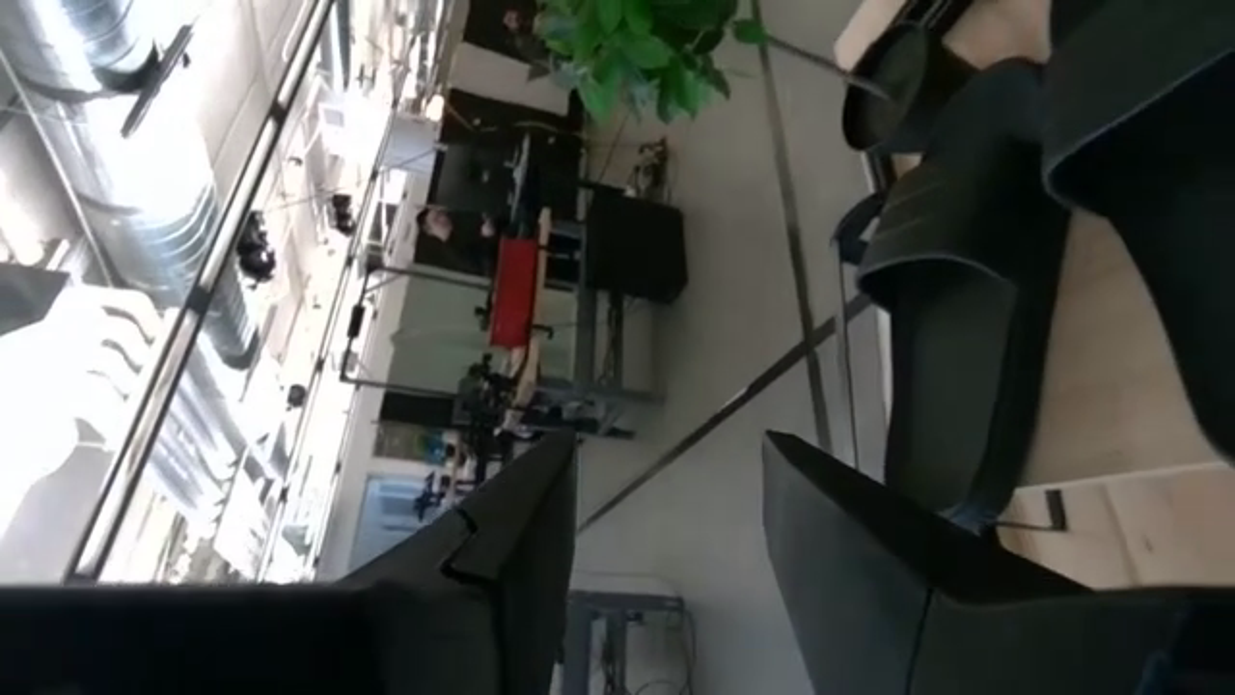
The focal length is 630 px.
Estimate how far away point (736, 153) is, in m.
3.496
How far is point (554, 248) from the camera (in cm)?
390.9
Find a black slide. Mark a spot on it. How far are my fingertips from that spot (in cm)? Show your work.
Where the fingertips would meet: pixel (680, 462), depth ≈ 11.0 cm
Black slide: pixel (961, 257), depth ≈ 31.9 cm
Ahead = object depth - fingertip depth = 31.9 - 11.0 = 20.9 cm
Right of the fingertips ≈ 16.4 cm
Down from the fingertips ≈ -6.8 cm
Total distance = √(ahead² + right² + down²) = √(20.9² + 16.4² + (-6.8)²) = 27.4 cm
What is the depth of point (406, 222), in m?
4.595
